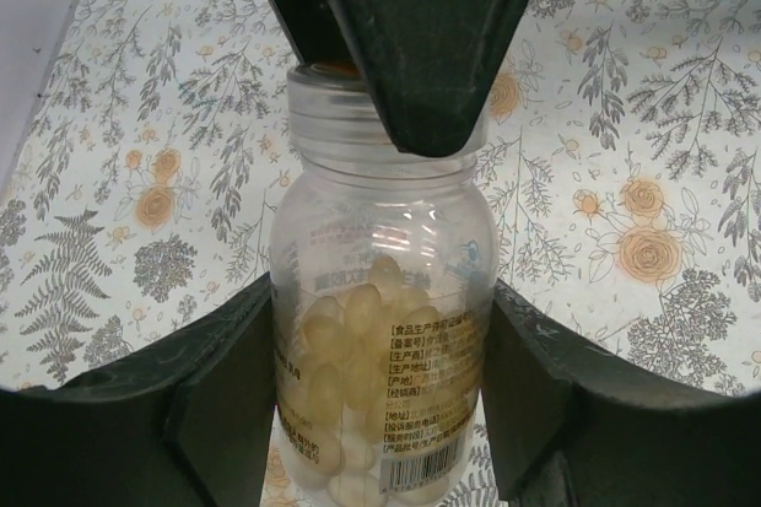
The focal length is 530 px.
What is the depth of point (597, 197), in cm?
39.0
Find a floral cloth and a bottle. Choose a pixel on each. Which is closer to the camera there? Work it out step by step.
Floral cloth: at (651, 174), depth ≈ 38.5 cm
Bottle: at (383, 236), depth ≈ 10.2 cm
Compare the depths: 10.2 < 38.5
Closer: bottle
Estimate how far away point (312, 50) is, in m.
0.11
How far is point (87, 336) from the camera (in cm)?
45.9
